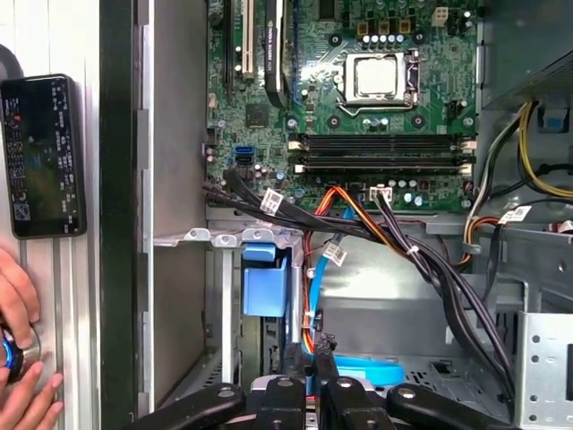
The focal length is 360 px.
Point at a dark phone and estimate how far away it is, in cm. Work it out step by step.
Pixel: (42, 143)
Edge pixels: (35, 77), (50, 237)
Size in the image = √((50 - 35)² + (237 - 77)²) = 161 px
True size ≈ 16.4 cm
Depth = focal length × true size / size in the image = 360 × 16.4 / 161 = 36.7 cm
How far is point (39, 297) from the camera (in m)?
0.382
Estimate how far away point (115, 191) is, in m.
0.182
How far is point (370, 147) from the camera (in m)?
0.314
